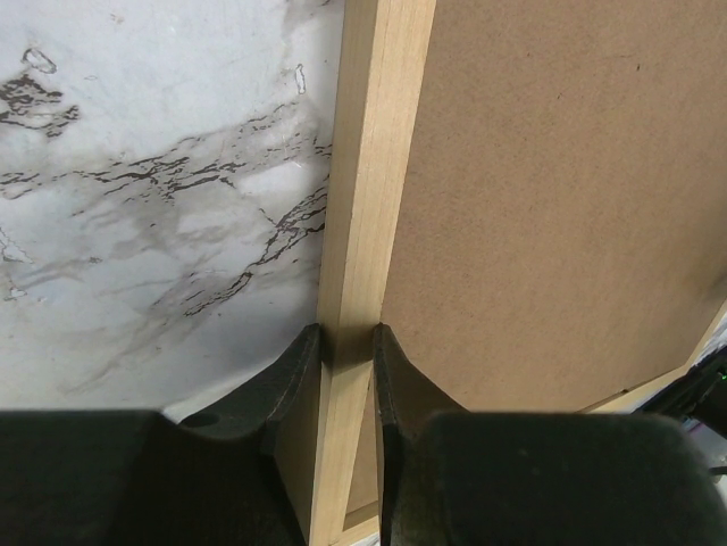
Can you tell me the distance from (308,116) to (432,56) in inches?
1.41

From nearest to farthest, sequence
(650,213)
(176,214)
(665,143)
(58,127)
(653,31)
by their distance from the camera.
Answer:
1. (58,127)
2. (176,214)
3. (653,31)
4. (665,143)
5. (650,213)

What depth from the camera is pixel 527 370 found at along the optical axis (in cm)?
22.7

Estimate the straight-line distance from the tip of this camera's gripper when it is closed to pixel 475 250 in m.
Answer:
0.055

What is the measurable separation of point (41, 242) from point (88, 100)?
0.033m

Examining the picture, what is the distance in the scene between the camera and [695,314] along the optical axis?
0.322m

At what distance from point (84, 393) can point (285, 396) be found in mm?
71

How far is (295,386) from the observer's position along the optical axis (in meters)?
0.093

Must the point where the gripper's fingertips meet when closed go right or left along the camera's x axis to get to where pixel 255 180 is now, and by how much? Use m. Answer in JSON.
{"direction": "left", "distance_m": 0.022}

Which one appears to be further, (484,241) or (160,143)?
(484,241)

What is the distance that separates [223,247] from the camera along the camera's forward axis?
0.394ft

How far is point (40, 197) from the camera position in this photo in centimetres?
9.4

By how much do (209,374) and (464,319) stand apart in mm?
97

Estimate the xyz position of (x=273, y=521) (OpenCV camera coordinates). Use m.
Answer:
(-0.015, 0.039, 0.071)

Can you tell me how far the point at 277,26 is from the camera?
100 millimetres

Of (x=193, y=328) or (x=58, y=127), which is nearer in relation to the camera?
(x=58, y=127)

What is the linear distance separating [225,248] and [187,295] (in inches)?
0.66

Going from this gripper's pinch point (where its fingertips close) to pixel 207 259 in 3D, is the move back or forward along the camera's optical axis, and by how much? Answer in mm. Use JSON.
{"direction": "back", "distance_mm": 30}

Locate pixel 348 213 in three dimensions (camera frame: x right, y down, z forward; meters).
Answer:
(-0.005, -0.017, 0.118)

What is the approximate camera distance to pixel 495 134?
0.139m

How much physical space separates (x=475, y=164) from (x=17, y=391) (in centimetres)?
14.1

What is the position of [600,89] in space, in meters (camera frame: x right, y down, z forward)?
(0.082, -0.066, 0.154)

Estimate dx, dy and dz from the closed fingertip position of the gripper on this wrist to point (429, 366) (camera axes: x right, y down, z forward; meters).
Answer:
(0.032, 0.017, 0.034)

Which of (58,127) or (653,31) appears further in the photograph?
(653,31)

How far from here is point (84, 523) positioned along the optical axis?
30 mm

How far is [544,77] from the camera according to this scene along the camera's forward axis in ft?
0.452

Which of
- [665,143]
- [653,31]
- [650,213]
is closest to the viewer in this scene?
[653,31]
